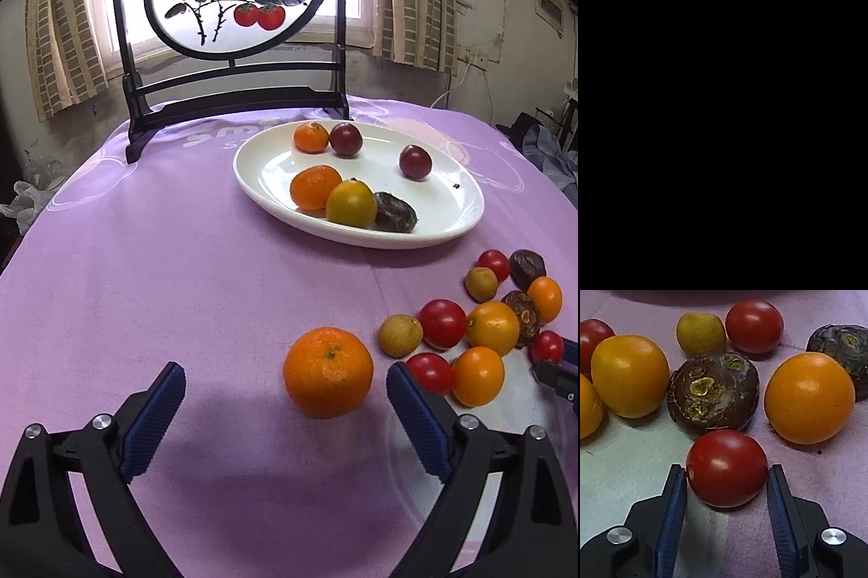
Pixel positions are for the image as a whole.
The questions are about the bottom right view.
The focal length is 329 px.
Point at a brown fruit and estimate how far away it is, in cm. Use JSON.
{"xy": [713, 391], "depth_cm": 13.6}
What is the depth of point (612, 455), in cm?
14.2
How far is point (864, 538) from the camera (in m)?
0.113
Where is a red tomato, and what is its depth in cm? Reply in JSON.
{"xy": [726, 466], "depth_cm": 11.2}
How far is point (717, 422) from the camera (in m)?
0.131
